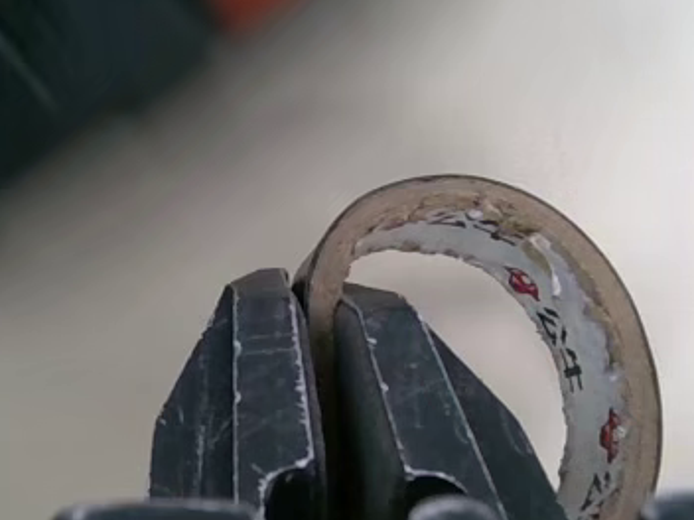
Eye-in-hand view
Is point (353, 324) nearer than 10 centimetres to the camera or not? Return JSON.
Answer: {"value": true}
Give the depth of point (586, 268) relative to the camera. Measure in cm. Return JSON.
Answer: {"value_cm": 10.4}
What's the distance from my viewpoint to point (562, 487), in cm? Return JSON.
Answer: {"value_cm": 11.2}
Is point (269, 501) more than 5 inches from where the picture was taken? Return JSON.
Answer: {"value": false}
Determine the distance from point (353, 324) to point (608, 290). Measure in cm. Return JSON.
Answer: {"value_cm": 3.7}
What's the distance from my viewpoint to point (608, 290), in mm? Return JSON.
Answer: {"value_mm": 103}
